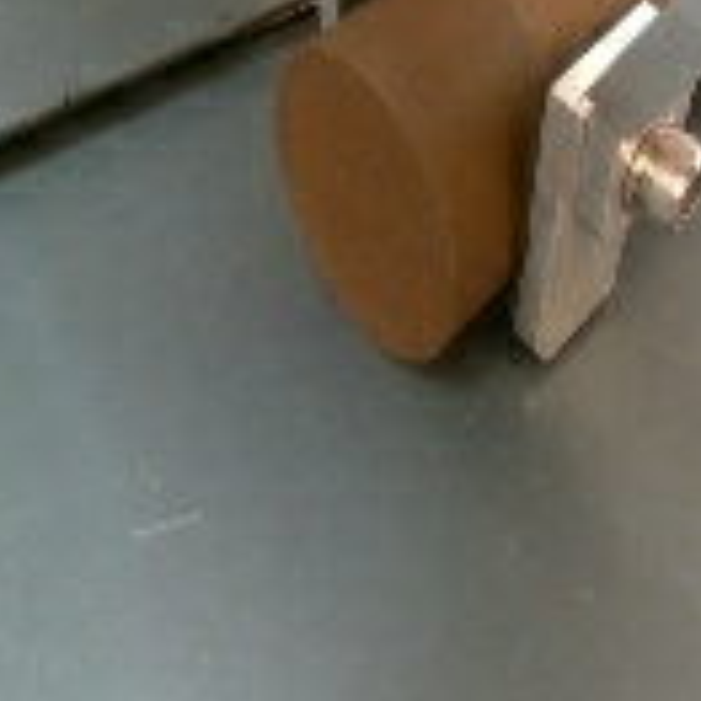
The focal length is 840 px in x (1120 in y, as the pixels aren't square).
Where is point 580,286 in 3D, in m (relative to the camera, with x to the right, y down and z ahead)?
(0.036, -0.008, 0.130)

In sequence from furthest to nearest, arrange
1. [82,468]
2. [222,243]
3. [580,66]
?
[222,243] > [82,468] > [580,66]

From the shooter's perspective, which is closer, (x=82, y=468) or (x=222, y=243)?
(x=82, y=468)

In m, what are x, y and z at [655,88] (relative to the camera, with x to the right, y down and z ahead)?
(0.040, -0.026, 0.108)

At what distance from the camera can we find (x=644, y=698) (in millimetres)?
109

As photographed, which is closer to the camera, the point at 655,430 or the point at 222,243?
the point at 655,430

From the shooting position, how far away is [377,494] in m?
0.127

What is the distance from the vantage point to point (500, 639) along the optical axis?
0.375 feet

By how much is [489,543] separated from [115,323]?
0.070m

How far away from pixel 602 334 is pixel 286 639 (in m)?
0.066

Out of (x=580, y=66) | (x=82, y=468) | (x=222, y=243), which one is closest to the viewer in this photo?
(x=580, y=66)

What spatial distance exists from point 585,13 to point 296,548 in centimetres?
7.7

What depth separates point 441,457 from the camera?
0.130 metres

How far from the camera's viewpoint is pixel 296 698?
11.2 cm

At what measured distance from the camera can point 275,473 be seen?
0.130m

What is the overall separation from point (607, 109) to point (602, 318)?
4.1 centimetres

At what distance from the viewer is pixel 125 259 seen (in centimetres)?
15.4

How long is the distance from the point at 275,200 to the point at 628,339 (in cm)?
6.8

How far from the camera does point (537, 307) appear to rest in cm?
12.8

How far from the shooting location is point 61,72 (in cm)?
16.5

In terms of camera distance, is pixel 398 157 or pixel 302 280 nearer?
pixel 398 157

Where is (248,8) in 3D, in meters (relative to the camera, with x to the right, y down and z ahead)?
(-0.021, -0.054, 0.177)

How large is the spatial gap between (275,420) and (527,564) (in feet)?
0.141
